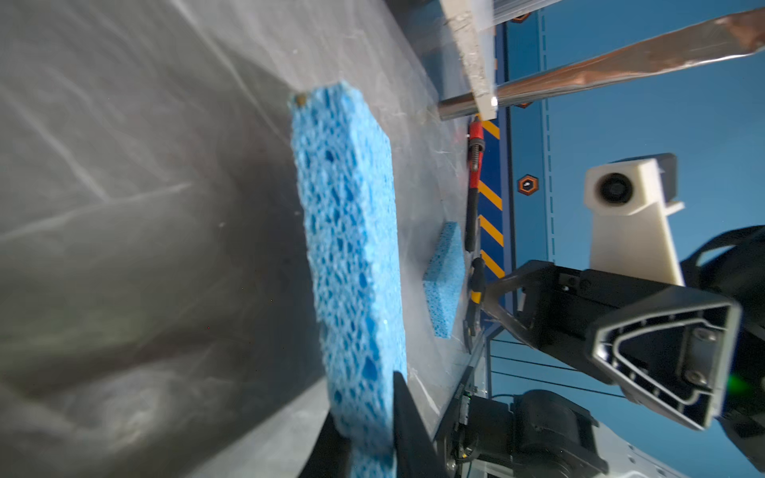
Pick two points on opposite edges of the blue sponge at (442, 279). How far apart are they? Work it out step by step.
Physical size ≈ 12.6 cm
Opposite edges: (433, 327), (455, 222)
Apparent size = √((455 − 433)² + (327 − 222)²) = 107 px
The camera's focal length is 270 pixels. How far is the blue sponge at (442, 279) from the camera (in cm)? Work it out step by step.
Distance = focal length × physical size / apparent size = 270 × 12.6 / 107 = 31.8 cm
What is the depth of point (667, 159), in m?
0.18
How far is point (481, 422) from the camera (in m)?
0.36
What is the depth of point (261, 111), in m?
0.10
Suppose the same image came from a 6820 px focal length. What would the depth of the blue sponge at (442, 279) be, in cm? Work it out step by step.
Distance = focal length × physical size / apparent size = 6820 × 12.6 / 107 = 803.1 cm
